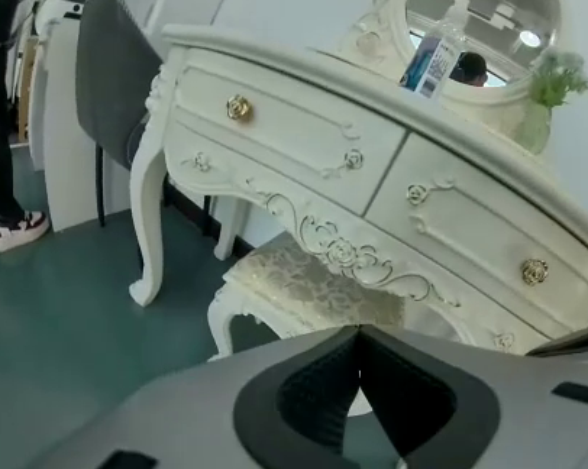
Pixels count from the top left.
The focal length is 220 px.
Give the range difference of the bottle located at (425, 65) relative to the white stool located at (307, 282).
-0.209 m.
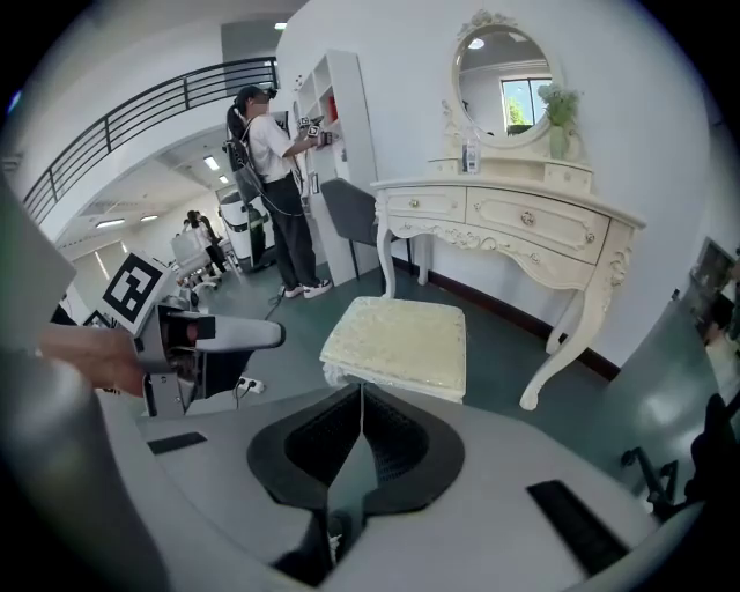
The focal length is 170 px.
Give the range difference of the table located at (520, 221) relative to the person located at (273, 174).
-0.580 m.
